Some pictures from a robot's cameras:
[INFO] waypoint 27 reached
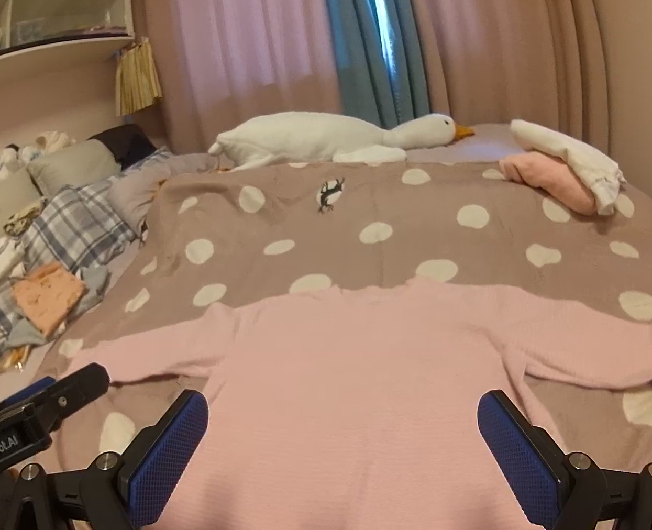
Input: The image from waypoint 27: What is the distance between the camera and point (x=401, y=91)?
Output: I'd estimate 124cm.
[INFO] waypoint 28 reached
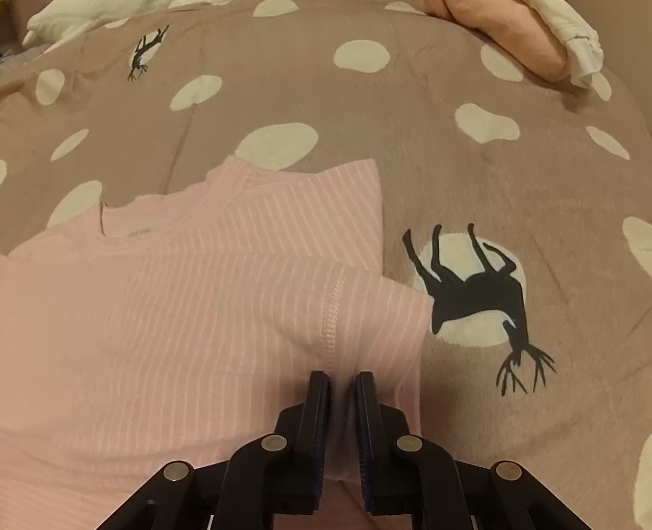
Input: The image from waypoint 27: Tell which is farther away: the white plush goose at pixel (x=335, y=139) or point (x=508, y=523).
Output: It would be the white plush goose at pixel (x=335, y=139).
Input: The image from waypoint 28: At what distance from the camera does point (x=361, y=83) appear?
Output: About 30cm from the camera.
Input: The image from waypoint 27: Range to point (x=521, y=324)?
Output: I'd estimate 33cm.
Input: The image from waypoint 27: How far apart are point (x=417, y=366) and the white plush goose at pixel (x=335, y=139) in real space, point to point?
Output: Just about 73cm.
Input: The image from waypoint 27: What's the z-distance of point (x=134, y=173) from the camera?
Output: Somewhere near 104cm.
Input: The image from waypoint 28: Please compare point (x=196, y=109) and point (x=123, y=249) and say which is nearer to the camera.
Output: point (x=123, y=249)
